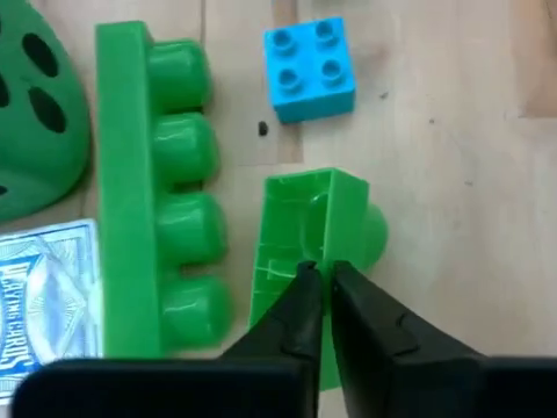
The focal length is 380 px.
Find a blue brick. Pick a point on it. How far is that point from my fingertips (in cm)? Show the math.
Where the fingertips would meet: pixel (326, 278), depth ≈ 11.0 cm
Blue brick: pixel (306, 50), depth ≈ 13.4 cm
Ahead = object depth - fingertip depth = 13.4 - 11.0 = 2.4 cm
Right of the fingertips ≈ -0.4 cm
Down from the fingertips ≈ -7.7 cm
Straight-line distance = √(ahead² + right² + down²) = √(2.4² + (-0.4)² + (-7.7)²) = 8.1 cm
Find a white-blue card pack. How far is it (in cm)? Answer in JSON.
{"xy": [7, 288], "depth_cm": 13.7}
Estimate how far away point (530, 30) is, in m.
0.145
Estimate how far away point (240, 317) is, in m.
0.144
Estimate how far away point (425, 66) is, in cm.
14.8
